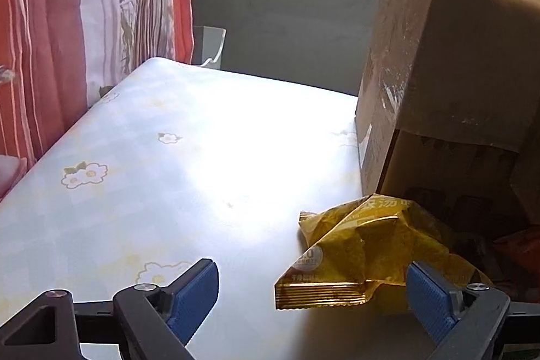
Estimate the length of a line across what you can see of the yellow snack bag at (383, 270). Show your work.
Physical span: about 7.3 cm
Opposite edges: (382, 312), (386, 196)
Span in the image = sqrt((386 - 382)^2 + (312 - 196)^2) = 116 px
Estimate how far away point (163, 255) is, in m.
0.283
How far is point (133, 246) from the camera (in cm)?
28.4
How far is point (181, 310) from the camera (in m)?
0.105
